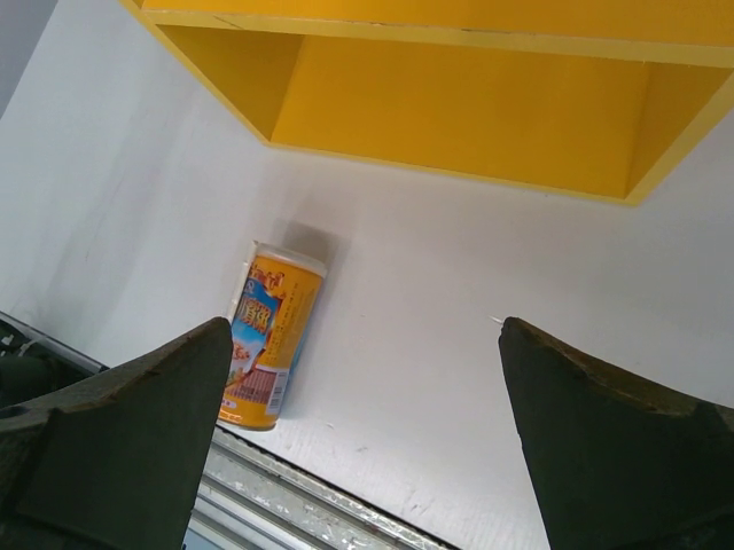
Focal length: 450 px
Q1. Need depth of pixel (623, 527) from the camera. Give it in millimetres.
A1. approx. 79 millimetres

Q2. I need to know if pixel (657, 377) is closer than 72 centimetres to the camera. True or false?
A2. true

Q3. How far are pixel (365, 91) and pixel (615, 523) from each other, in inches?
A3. approx. 16.4 inches

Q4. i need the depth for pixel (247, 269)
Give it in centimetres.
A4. approx. 36.6 centimetres

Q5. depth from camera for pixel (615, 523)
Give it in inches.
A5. approx. 3.2 inches

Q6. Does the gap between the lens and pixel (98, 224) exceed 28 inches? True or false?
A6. false

